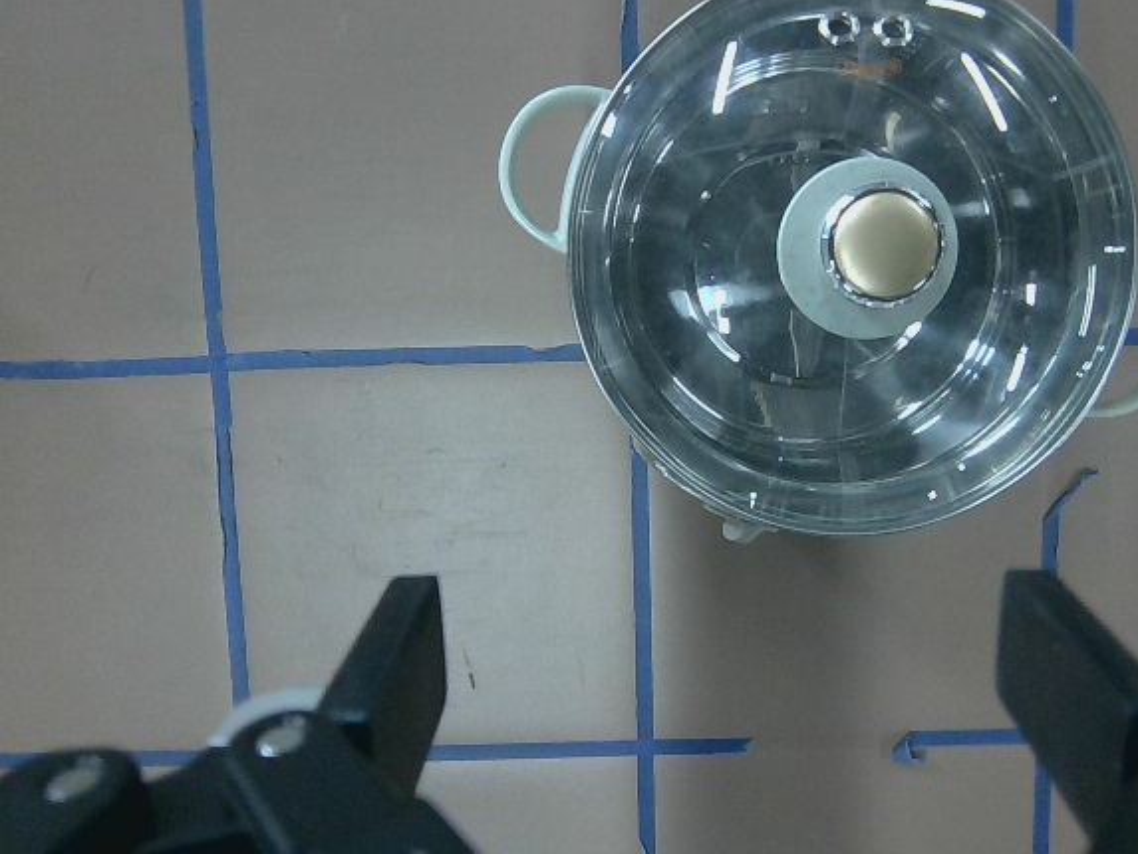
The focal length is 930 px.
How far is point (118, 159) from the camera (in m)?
0.52
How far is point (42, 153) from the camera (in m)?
0.51
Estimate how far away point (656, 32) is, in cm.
50.9
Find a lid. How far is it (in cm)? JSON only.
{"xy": [696, 298], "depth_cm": 45.8}
